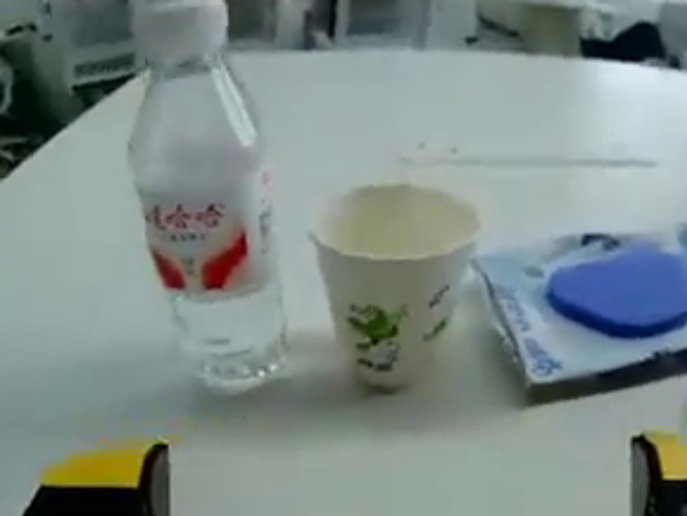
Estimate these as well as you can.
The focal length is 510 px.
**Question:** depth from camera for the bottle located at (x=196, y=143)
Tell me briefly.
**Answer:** It's about 17.3 cm away.

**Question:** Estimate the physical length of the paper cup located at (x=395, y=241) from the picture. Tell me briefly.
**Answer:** Estimated 8.7 cm.

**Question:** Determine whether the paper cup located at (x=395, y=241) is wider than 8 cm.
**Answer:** No.

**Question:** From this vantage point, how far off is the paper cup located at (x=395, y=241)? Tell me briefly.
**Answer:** Somewhere near 24.1 cm.

